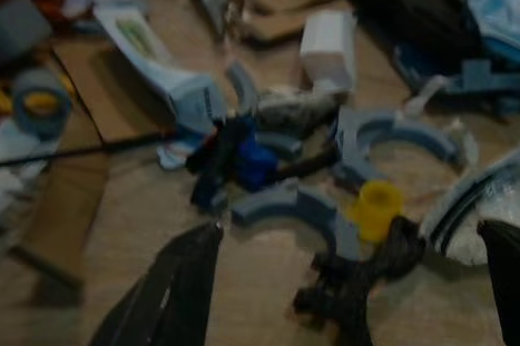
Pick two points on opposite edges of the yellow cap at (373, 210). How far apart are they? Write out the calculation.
True size ~ 2.0 cm
Opposite edges: (356, 197), (390, 222)
Size in pixels = sqrt((390 - 356)**2 + (222 - 197)**2) = 42 px
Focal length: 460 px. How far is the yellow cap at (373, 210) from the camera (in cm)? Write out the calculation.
Depth = focal length * true size / size in pixels = 460 * 2.0 / 42 = 21.9 cm
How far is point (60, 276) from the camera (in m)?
0.163
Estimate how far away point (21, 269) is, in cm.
18.6
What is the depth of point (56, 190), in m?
0.188
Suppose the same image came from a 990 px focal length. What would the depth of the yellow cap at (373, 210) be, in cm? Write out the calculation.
Depth = focal length * true size / size in pixels = 990 * 2.0 / 42 = 47.1 cm
